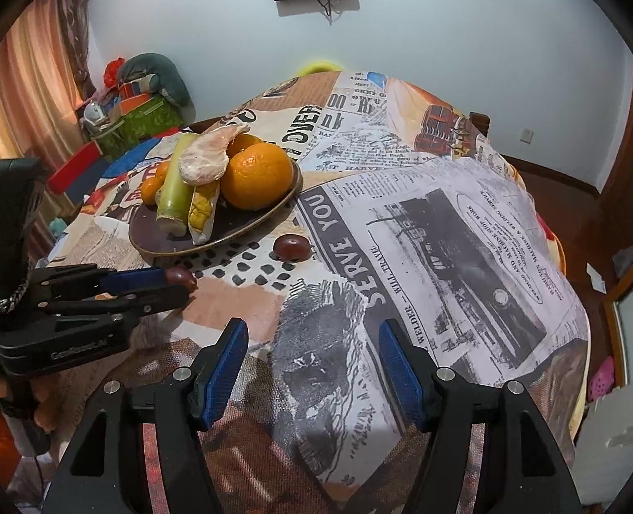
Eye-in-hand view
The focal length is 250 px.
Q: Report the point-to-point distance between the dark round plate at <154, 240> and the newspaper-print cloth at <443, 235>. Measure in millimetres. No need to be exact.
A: 268
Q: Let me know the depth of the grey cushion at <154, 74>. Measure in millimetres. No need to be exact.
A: 1027
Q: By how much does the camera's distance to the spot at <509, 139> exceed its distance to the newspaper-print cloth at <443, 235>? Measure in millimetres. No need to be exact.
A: 916
